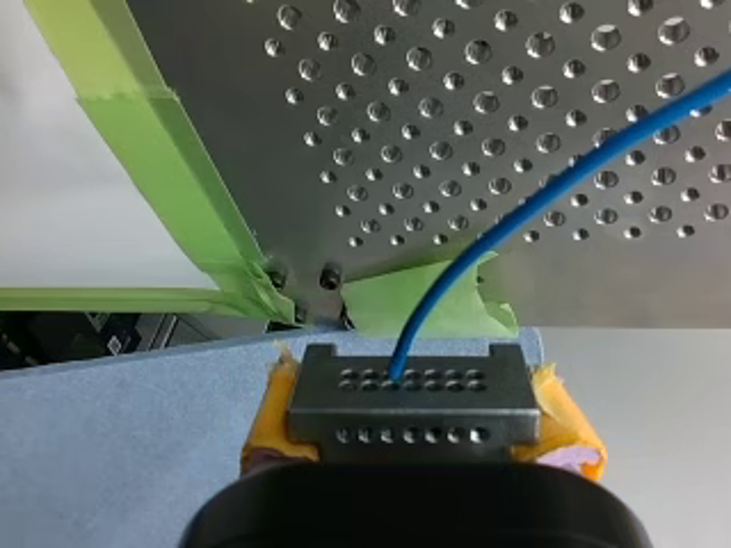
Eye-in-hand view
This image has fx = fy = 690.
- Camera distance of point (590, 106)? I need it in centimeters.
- It's 23.6 cm away.
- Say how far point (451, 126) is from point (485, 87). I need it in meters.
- Around 0.021 m, point to point.
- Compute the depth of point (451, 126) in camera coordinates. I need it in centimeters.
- Approximately 25.5 cm.
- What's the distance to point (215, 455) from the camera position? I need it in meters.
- Approximately 0.457 m.
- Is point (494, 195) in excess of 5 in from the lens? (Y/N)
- Y
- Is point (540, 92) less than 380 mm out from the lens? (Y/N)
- Y
